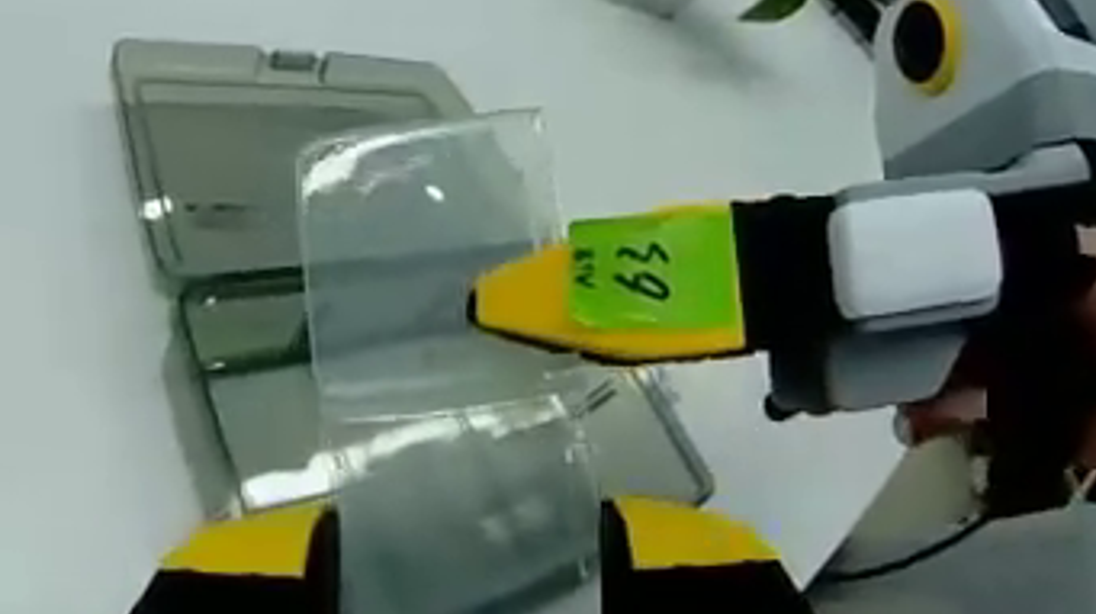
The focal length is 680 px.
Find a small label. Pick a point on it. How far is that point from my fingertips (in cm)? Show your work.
Where the fingertips would meet: pixel (482, 526), depth ≈ 11.6 cm
Small label: pixel (663, 268), depth ≈ 11.5 cm
Ahead = object depth - fingertip depth = 11.5 - 11.6 = -0.1 cm
Right of the fingertips ≈ 3.2 cm
Down from the fingertips ≈ -4.8 cm
Distance = sqrt(ahead^2 + right^2 + down^2) = sqrt((-0.1)^2 + 3.2^2 + (-4.8)^2) = 5.8 cm
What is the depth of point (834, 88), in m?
1.043
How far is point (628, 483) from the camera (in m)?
0.243
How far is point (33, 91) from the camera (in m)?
0.241
